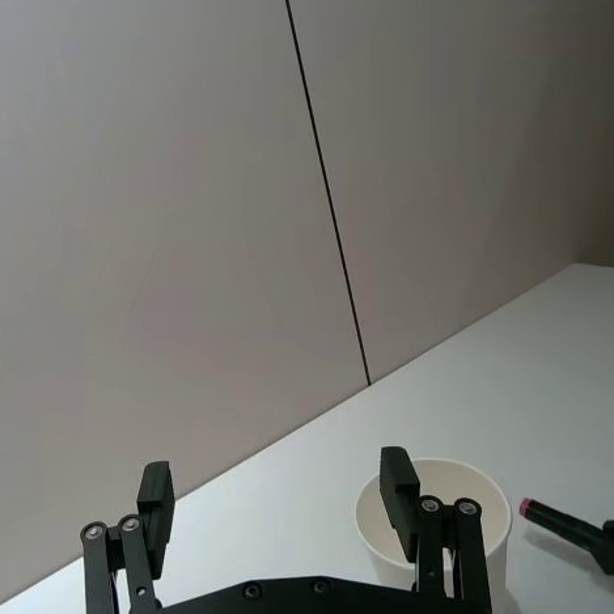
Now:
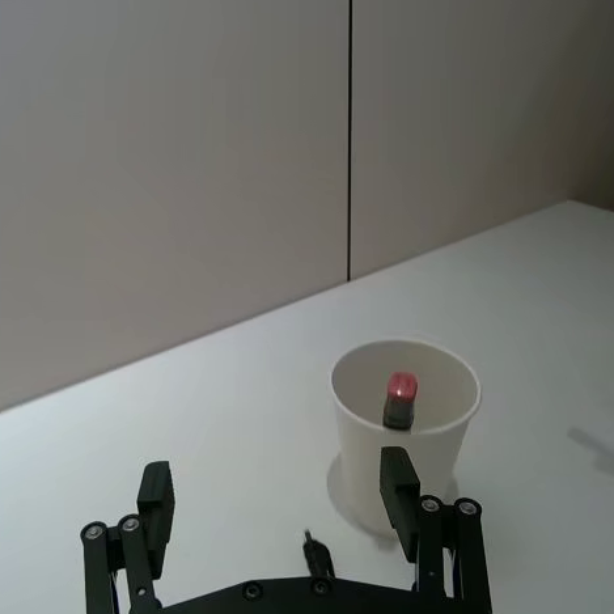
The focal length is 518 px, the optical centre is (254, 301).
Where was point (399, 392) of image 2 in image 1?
hidden
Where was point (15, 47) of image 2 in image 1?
[22, 242]
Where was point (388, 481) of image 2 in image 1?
on the gripper
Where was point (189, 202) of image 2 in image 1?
[198, 343]
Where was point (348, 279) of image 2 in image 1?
[368, 383]
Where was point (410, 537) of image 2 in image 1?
on the gripper
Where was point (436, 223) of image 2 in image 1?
[445, 312]
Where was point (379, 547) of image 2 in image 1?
out of view
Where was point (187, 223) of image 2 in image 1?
[200, 362]
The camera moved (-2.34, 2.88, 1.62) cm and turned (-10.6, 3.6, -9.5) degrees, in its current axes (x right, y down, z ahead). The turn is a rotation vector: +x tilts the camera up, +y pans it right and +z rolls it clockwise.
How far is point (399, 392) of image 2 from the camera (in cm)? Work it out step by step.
In image 1: hidden, so can't triangulate
Depth by eye ~ 24.5 cm
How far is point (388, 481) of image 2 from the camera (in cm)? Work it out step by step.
In image 1: it moves with the camera, so can't triangulate
Depth by eye ~ 17.3 cm
